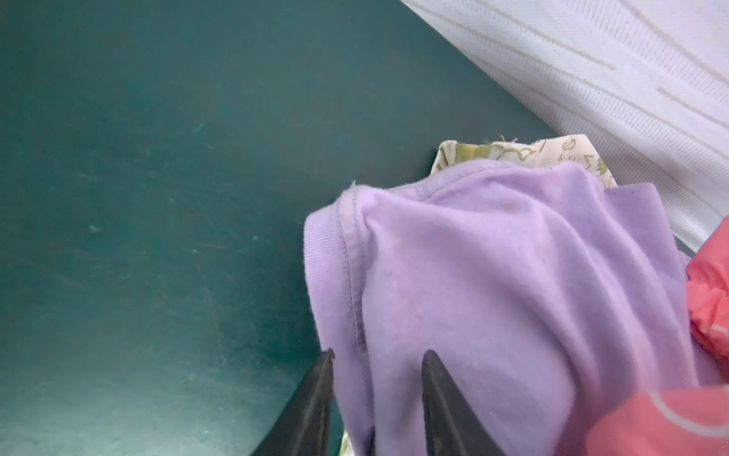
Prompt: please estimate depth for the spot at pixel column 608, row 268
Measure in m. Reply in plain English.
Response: 0.113 m or so.

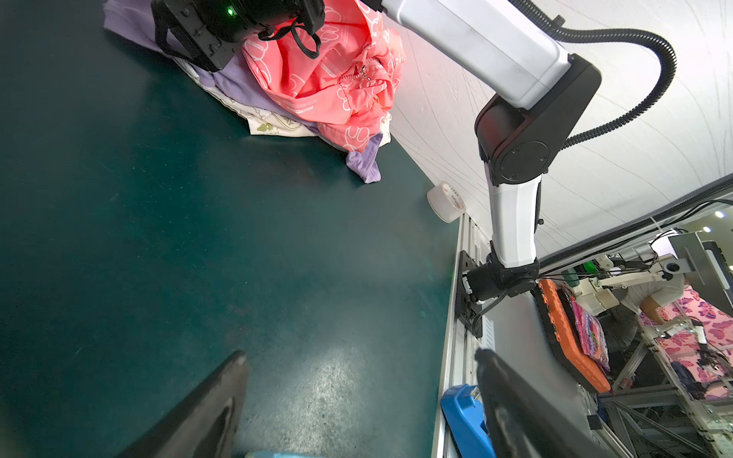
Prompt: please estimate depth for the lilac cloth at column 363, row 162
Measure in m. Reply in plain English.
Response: 0.493 m or so.

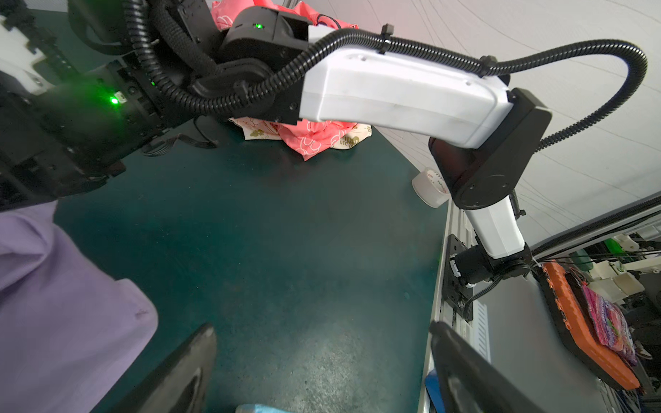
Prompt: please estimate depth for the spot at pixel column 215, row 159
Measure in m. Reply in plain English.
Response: 0.345 m or so.

